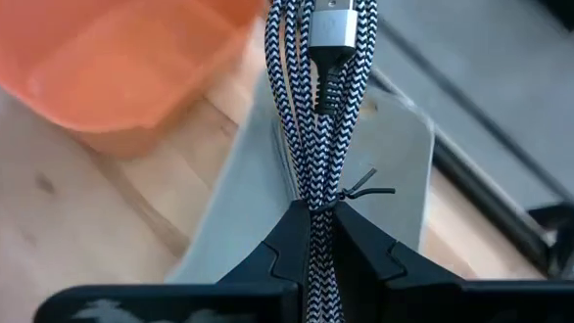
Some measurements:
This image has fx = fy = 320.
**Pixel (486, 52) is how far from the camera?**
About 173 cm.

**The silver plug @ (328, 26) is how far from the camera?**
About 10 cm.

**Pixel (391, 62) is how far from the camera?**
About 153 cm.

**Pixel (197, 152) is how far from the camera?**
About 28 cm.

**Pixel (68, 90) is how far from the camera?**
About 27 cm.

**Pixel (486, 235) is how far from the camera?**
About 30 cm.

